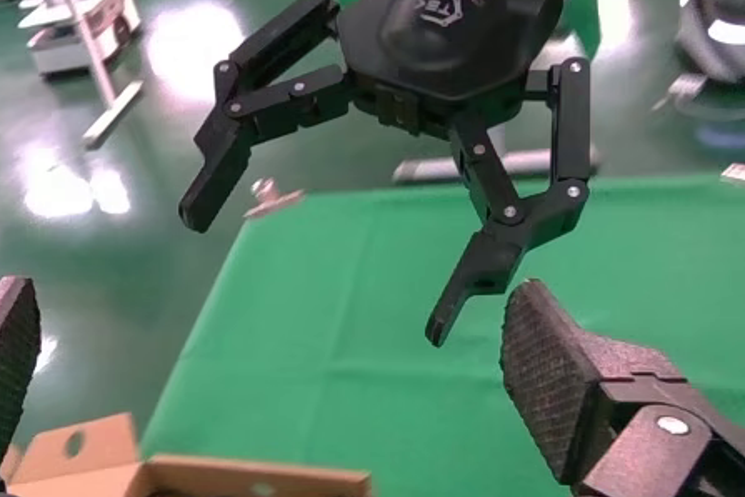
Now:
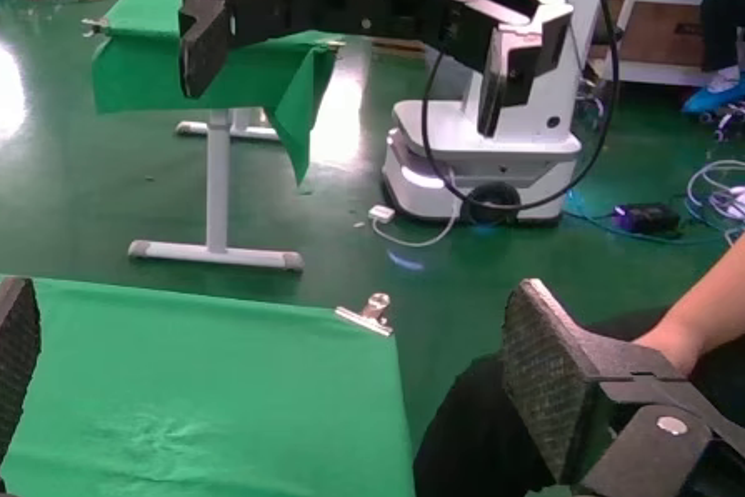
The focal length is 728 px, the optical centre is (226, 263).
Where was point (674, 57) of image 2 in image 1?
out of view
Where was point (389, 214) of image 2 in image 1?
[697, 85]
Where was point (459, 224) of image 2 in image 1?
out of view
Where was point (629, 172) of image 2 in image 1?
out of view
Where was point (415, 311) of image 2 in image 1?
out of view
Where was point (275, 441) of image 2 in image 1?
[692, 331]
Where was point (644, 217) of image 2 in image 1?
out of view
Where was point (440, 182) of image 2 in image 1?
out of view
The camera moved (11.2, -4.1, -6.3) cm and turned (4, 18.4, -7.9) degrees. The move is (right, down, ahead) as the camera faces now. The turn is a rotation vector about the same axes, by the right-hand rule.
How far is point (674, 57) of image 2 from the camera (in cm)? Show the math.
In image 1: out of view, so can't triangulate
Depth ≈ 330.5 cm
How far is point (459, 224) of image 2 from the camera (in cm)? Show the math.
In image 1: out of view, so can't triangulate
Depth ≈ 247.4 cm
